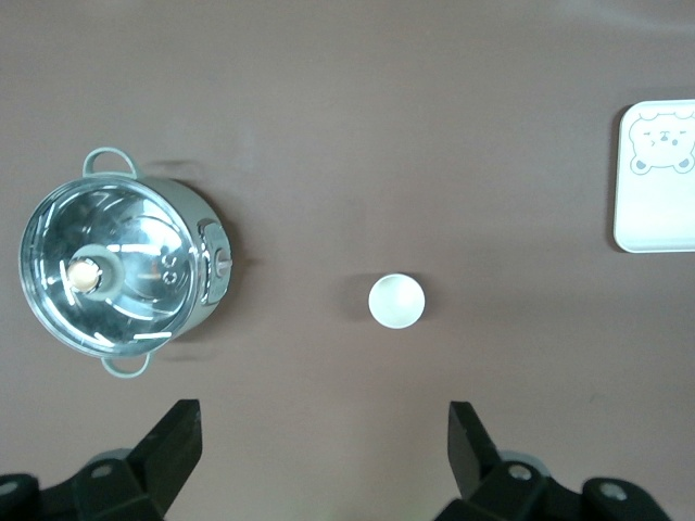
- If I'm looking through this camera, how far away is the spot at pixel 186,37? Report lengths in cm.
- The camera is 62.9 centimetres from the spot at pixel 186,37.
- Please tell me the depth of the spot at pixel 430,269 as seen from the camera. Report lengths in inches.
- Somewhere near 26.1 inches.
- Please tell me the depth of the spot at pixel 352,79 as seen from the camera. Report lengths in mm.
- Somewhere near 628 millimetres.
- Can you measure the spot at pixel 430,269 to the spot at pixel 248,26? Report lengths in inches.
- ~18.1 inches
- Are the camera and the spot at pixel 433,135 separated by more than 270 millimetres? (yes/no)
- yes
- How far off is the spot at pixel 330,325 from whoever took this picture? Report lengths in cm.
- Looks like 68.3 centimetres.
